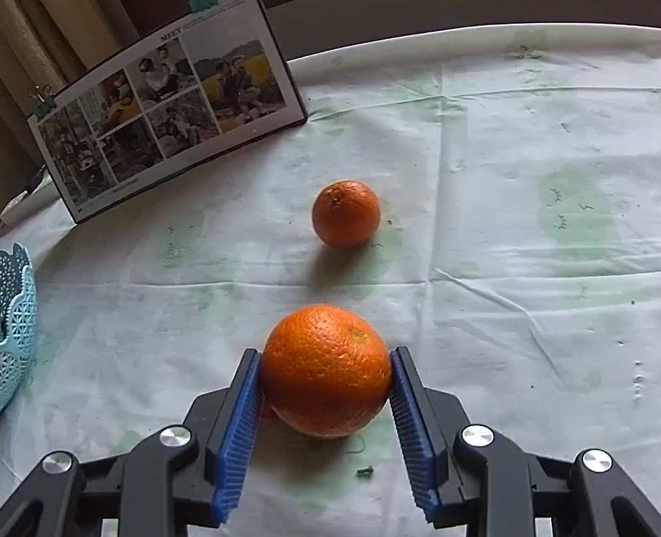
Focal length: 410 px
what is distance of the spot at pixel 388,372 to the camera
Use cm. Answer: Looks like 11.7 cm.
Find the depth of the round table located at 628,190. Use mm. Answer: The round table located at 628,190 sits about 185 mm away.
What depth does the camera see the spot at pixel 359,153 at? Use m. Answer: 0.293 m, roughly.
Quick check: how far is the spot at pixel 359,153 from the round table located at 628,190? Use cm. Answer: Just about 19.0 cm.
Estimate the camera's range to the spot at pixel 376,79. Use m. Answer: Its depth is about 0.365 m.
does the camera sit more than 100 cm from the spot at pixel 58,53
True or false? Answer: False
